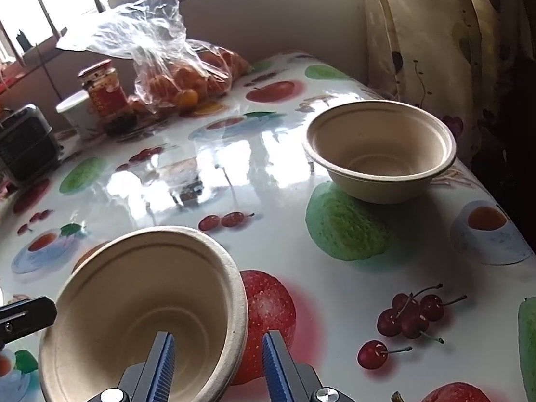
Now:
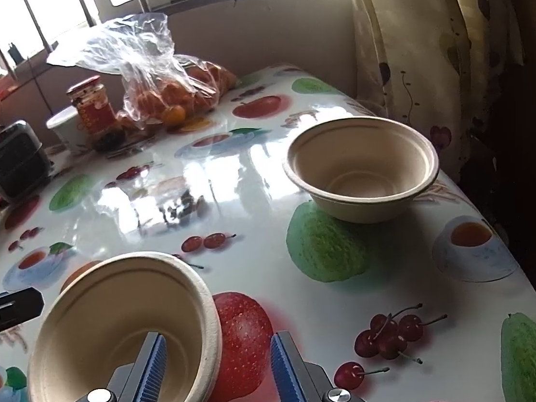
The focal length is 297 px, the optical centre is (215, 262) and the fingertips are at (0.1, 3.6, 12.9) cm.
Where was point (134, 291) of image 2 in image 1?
[152, 268]
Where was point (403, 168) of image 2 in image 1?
[420, 151]
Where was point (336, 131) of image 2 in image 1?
[354, 113]
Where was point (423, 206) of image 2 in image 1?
[440, 189]
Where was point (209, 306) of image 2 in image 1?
[235, 278]
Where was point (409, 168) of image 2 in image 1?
[425, 151]
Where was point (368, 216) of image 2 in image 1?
[387, 196]
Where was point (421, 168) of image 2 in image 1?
[438, 151]
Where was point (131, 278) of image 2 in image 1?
[148, 253]
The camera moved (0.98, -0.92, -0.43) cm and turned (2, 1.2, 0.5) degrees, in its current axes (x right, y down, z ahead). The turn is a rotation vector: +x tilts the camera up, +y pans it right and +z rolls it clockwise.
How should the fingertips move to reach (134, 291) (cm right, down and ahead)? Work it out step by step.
Same point in image 1: (152, 268)
Lens distortion: too large to triangulate
Estimated depth ≈ 19.9 cm
Right of the camera ≈ -5.6 cm
Down from the camera ≈ 2.0 cm
Offset = (right, down, depth) - fingertips = (-5.6, 2.0, 19.9) - (0.1, 3.6, 12.9) = (-5.7, -1.6, 7.0) cm
Is that point where the fingertips would close? no
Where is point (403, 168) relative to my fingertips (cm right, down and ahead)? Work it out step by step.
Same point in image 1: (420, 151)
Lens distortion: too large to triangulate
Estimated depth ≈ 21.6 cm
Right of the camera ≈ 16.8 cm
Down from the camera ≈ -8.4 cm
Offset = (right, down, depth) - fingertips = (16.8, -8.4, 21.6) - (0.1, 3.6, 12.9) = (16.7, -12.0, 8.7) cm
Is that point where the fingertips would close? no
